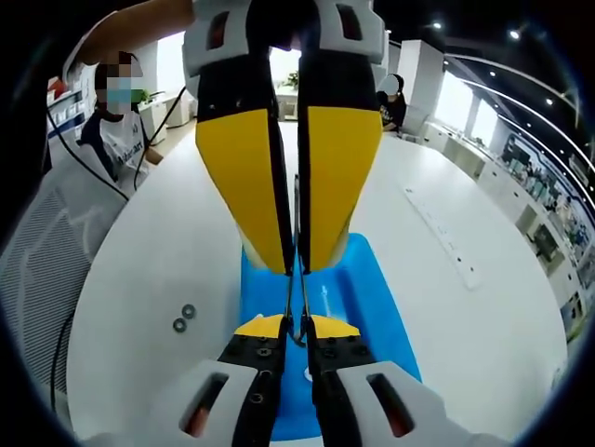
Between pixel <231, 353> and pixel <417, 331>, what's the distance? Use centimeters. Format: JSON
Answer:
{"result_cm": 20.0}
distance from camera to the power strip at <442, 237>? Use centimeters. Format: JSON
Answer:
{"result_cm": 28.7}
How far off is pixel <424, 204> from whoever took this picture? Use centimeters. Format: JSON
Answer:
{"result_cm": 36.1}
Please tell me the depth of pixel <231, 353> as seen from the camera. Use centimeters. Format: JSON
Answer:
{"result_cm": 6.5}
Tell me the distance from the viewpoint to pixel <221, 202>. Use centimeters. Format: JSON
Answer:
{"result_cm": 29.4}
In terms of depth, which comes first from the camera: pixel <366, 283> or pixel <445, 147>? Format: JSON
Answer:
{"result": "pixel <366, 283>"}
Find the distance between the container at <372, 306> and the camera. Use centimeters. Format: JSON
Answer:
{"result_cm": 16.3}
